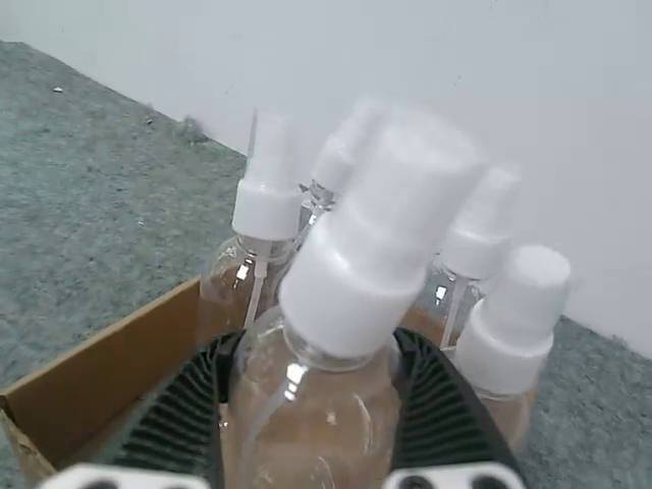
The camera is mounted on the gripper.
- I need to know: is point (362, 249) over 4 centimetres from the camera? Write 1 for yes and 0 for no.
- 1
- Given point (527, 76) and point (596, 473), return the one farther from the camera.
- point (527, 76)
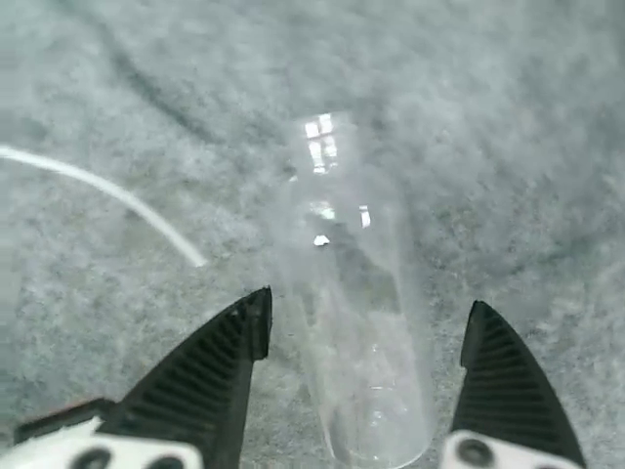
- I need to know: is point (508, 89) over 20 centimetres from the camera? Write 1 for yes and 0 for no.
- 0
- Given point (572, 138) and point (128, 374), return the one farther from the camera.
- point (128, 374)
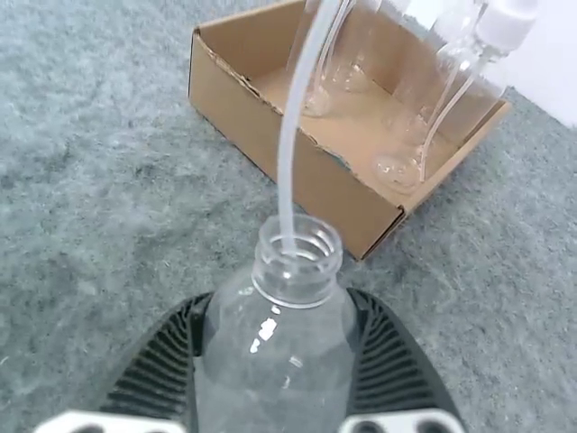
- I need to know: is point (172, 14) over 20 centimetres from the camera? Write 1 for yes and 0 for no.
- 1
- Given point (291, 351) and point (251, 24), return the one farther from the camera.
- point (251, 24)
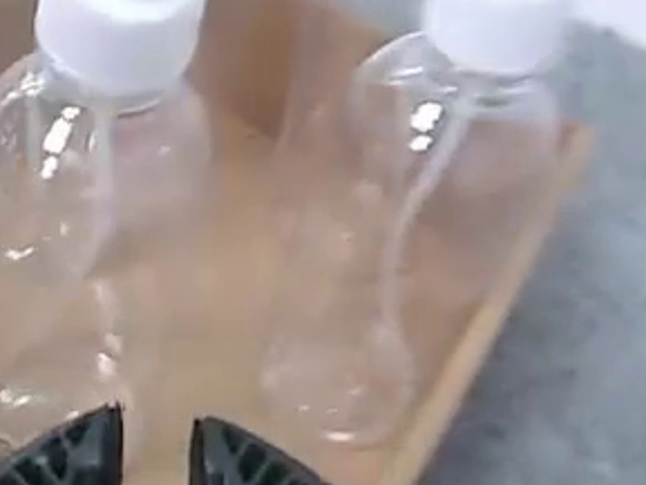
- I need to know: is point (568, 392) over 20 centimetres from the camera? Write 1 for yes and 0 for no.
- 1
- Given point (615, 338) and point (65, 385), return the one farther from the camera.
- point (615, 338)
